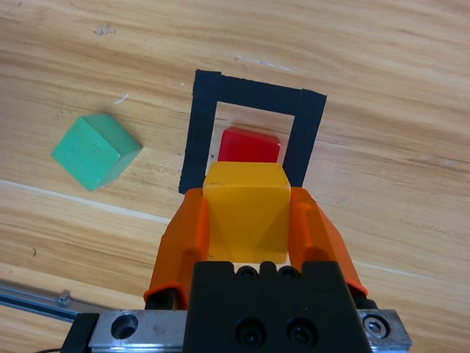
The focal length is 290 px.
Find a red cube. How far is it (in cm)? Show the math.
Pixel: (250, 145)
Endpoints: (220, 143), (279, 145)
Apparent size = √((279 − 220)² + (145 − 143)²) = 59 px
Real size ≈ 4.0 cm
Depth = focal length × real size / apparent size = 290 × 4.0 / 59 = 19.7 cm
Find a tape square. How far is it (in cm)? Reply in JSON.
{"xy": [197, 133], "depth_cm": 23.7}
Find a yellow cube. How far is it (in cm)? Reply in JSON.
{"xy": [245, 212], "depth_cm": 13.4}
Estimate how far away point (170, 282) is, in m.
0.09
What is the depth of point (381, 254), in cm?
24.8
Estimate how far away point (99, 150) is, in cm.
20.7
